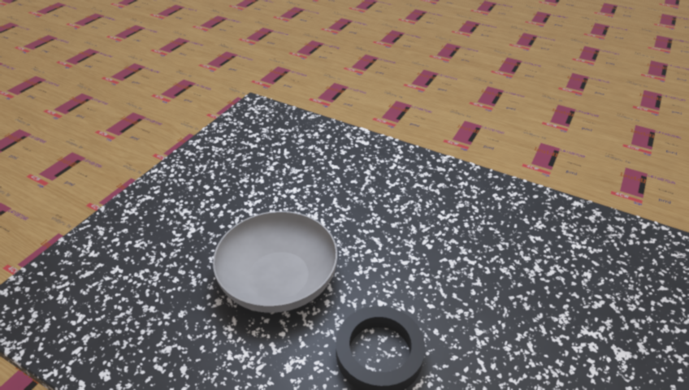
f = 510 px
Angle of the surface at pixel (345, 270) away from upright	90 deg
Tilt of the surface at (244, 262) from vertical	64 deg
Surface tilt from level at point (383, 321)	89 deg
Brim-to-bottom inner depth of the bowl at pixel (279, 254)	1.8 inches
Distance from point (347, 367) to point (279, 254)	8.6 inches
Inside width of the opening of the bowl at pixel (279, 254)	6.5 inches
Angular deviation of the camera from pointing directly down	47 deg
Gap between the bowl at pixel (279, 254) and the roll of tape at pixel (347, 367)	1.9 inches
